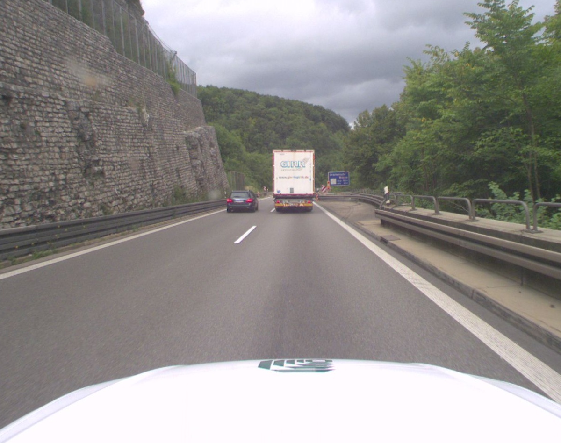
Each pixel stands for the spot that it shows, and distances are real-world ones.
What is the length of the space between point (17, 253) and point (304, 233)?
827 centimetres

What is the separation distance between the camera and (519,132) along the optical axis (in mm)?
16576

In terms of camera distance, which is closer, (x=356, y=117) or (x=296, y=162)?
(x=296, y=162)

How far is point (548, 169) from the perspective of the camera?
1543cm

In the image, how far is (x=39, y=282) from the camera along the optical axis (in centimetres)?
782

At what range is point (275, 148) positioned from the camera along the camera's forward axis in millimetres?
26879

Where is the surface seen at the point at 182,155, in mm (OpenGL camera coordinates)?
(-6807, 4571, -31413)

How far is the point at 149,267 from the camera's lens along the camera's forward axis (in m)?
9.08

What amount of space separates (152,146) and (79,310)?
62.5 ft

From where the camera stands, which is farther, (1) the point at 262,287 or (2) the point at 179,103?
(2) the point at 179,103

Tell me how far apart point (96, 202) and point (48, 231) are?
4343mm

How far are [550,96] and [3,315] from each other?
1681 cm

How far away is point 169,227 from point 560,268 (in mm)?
15418

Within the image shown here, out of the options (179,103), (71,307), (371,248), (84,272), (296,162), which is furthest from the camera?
(179,103)

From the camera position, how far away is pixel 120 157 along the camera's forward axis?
1898cm

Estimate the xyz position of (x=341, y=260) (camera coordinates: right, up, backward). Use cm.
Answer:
(128, -79, -953)

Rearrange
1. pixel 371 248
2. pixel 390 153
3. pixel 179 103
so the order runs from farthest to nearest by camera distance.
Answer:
pixel 390 153 → pixel 179 103 → pixel 371 248

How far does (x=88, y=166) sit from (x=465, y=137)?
1415 centimetres

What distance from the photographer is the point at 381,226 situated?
15.7 meters

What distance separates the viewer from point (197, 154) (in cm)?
3612

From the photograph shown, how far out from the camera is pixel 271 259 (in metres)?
9.86

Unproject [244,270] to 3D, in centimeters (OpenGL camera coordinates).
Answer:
(-67, -89, -861)

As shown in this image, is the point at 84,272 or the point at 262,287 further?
the point at 84,272
